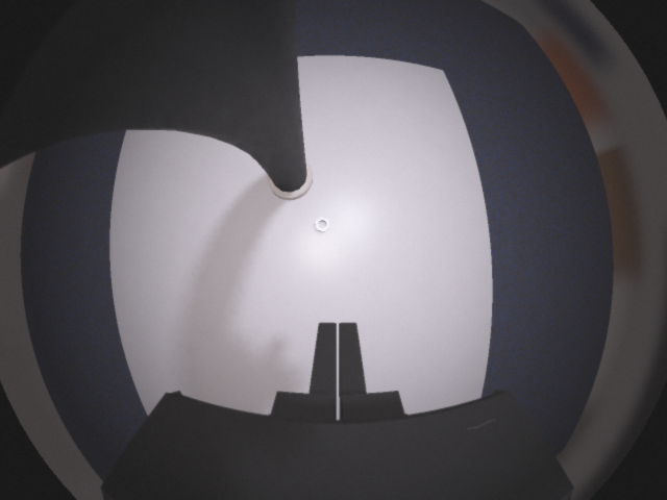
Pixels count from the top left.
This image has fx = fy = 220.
**How far ahead of the fingertips, along the approach axis, is the nut?**
12.0 in

**lateral/vertical alignment correction for the nut**
left 0.9 in; up 1.3 in

**What would it take, sideways and vertically, for the arm to point at the point at (231, 331)?**
left 8.5 in; down 7.3 in

**Is the point at (262, 286) leftward or rightward of the gripper?**
left

**How far do I need to slide sideways to line up with the point at (444, 286)?**
right 9.4 in

**How far must the end effector move forward until its tips are level with the point at (444, 286)?**
12.0 in

**How far does the hand need to go straight ahead to be even with the point at (231, 331)?**
9.5 in

**tcp to the point at (262, 286) along the approach axis, how far**
10.7 in

